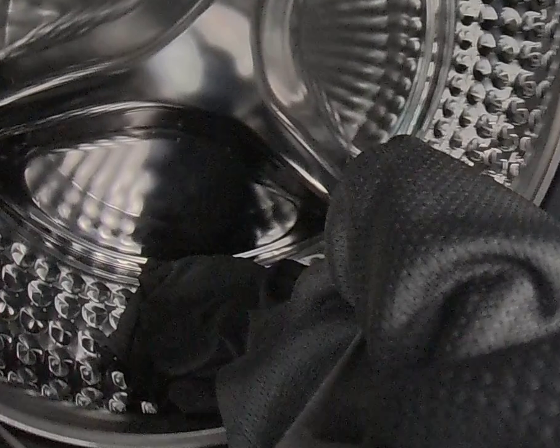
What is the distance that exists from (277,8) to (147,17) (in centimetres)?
10.1

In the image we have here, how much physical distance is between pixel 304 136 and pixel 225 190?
0.10 meters

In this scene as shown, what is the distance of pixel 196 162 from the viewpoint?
1.051 ft

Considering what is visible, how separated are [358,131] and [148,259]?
275 millimetres

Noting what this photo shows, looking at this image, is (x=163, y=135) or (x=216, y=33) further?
(x=163, y=135)

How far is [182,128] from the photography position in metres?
0.29

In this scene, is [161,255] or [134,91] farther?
[161,255]

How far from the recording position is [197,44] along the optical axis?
237mm

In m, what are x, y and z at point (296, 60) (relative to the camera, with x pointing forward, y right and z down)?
(0.263, 0.007, -0.141)

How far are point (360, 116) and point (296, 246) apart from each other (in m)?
0.17

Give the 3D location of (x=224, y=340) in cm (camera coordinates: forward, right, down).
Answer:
(21.0, -3.7, 7.2)

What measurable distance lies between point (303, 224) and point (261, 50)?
21.1cm

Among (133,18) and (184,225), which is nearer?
(133,18)

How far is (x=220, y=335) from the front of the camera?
212 mm

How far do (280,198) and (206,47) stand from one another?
0.602ft

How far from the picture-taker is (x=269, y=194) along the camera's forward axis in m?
0.37

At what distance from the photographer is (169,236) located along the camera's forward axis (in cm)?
37.6

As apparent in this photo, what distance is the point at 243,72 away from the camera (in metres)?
0.26

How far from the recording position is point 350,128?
329 mm

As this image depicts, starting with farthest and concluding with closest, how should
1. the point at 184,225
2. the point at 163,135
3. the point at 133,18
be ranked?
the point at 184,225
the point at 163,135
the point at 133,18

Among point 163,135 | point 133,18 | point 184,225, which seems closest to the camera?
point 133,18

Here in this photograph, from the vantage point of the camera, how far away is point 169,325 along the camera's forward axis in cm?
26.8

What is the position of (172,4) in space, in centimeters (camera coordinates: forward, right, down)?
(21.0, -9.1, -15.2)
